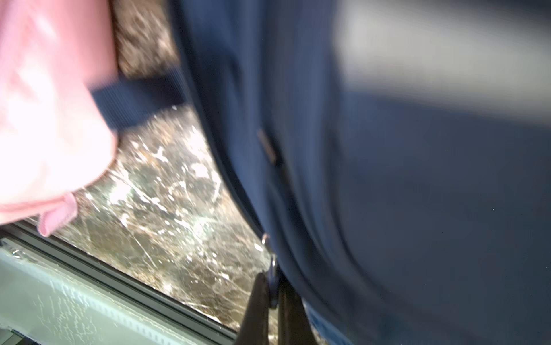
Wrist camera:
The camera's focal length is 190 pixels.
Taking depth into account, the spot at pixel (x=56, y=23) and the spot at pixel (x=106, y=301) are 34.2 centimetres apart.
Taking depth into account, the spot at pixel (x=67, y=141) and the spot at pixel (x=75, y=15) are 7.4 centimetres apart.
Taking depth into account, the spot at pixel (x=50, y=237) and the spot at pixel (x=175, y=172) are 25.2 centimetres apart.
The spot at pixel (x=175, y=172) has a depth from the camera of 15.6 centimetres.
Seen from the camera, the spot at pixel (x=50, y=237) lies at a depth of 25.6 centimetres.
